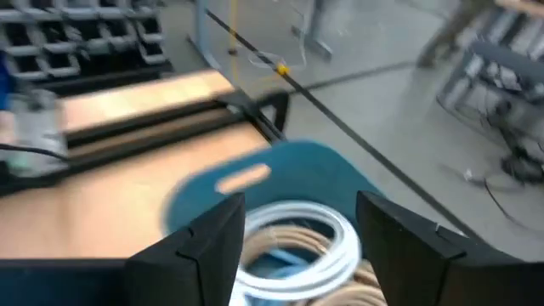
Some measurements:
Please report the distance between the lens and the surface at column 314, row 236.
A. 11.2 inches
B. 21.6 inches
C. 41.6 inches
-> A. 11.2 inches
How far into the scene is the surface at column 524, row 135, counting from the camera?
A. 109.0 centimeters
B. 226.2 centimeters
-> B. 226.2 centimeters
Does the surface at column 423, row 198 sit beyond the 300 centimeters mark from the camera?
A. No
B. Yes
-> A. No
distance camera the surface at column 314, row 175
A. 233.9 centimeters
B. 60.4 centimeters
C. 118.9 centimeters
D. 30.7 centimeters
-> D. 30.7 centimeters
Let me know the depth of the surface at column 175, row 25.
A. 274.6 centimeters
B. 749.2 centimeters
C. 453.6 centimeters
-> A. 274.6 centimeters
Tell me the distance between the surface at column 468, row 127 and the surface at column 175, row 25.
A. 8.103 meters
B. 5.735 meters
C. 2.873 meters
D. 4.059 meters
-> C. 2.873 meters
